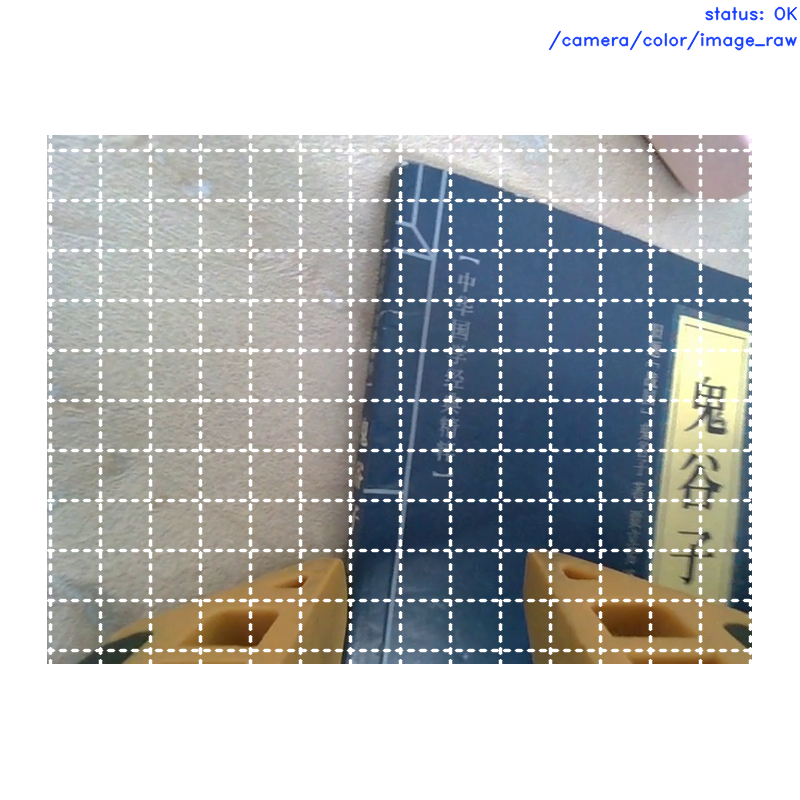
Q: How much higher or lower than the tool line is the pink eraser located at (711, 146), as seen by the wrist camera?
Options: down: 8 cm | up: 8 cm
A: up: 8 cm
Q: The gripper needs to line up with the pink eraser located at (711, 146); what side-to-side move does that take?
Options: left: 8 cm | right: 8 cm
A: right: 8 cm
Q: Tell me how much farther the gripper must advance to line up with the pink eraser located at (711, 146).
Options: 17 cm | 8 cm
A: 8 cm
